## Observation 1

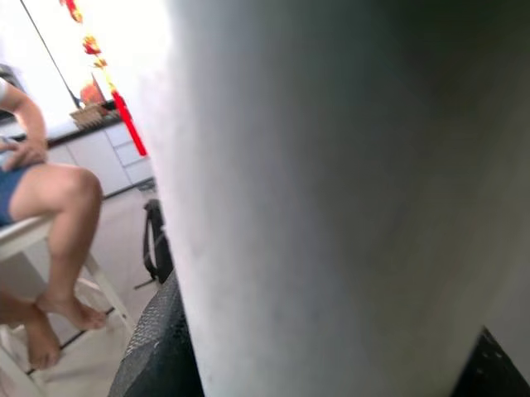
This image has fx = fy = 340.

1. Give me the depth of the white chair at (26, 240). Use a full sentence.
The picture puts the white chair at (26, 240) at a depth of 0.927 metres.
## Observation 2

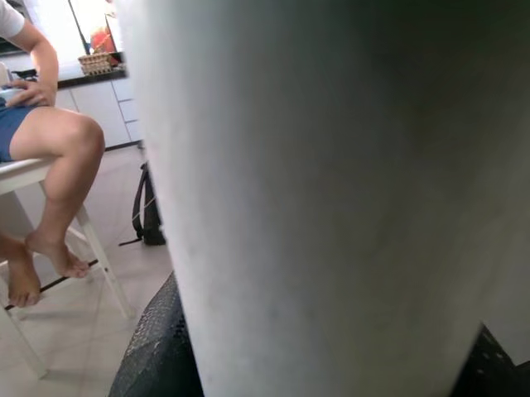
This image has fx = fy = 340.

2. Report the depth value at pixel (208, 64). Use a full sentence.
From where the picture was taken, pixel (208, 64) is about 0.048 metres away.
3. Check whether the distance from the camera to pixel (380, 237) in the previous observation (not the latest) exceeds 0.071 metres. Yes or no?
No.
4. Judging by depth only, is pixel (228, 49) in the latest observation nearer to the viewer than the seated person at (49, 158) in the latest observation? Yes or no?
Yes.
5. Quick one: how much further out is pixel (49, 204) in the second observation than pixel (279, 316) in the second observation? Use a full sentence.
The distance from the camera to pixel (49, 204) in the second observation minus the distance to pixel (279, 316) in the second observation comes out to 0.944 metres.
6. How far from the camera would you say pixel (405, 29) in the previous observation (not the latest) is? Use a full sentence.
From where the picture was taken, pixel (405, 29) in the previous observation (not the latest) is about 0.044 metres away.
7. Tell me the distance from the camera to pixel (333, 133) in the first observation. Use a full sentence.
As far as I can tell, pixel (333, 133) in the first observation is 0.047 metres from the camera.
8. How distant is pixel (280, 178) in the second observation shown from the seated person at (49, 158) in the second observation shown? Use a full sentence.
The distance from the seated person at (49, 158) in the second observation shown to pixel (280, 178) in the second observation shown is 1.104 metres.
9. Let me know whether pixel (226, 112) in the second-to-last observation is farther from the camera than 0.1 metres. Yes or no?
No.
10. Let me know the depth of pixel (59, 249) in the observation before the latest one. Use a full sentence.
The estimated depth of pixel (59, 249) in the observation before the latest one from the camera is 0.988 metres.
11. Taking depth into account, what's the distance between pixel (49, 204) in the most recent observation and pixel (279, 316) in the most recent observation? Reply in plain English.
Straight-line distance, pixel (49, 204) in the most recent observation to pixel (279, 316) in the most recent observation: 1.144 metres.
